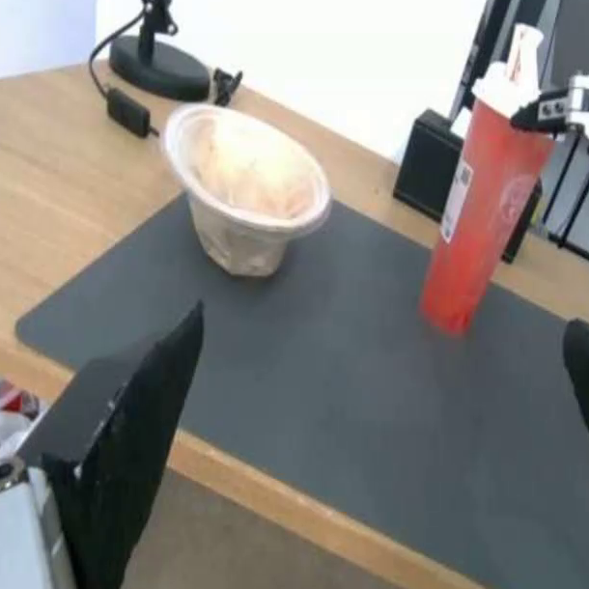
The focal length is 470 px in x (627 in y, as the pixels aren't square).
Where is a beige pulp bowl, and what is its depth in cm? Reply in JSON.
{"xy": [251, 194], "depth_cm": 48.5}
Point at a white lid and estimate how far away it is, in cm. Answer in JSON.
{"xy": [493, 86], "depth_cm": 39.3}
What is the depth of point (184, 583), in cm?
110.6
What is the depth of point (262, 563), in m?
1.202
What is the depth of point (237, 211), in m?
0.338
